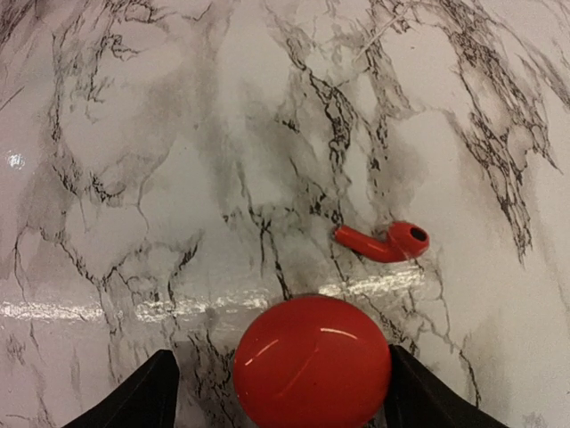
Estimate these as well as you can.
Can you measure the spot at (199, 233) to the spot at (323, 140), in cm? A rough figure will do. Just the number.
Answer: 6
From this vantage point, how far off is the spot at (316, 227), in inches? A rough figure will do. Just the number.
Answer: 4
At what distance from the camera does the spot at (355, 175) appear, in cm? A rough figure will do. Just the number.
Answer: 11
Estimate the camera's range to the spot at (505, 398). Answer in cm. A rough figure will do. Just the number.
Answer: 9
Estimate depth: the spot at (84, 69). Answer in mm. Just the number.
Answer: 134
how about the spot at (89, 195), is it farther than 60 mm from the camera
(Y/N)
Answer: Y
